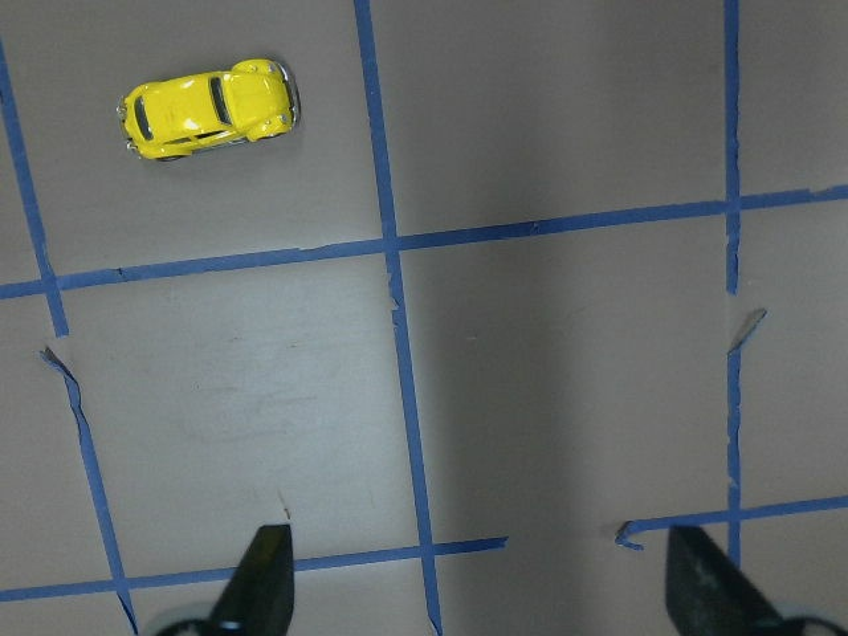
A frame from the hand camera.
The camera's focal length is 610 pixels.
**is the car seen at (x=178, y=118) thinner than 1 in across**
no

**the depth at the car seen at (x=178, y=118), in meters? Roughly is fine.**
about 0.38 m

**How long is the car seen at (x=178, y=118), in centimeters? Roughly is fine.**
about 11 cm

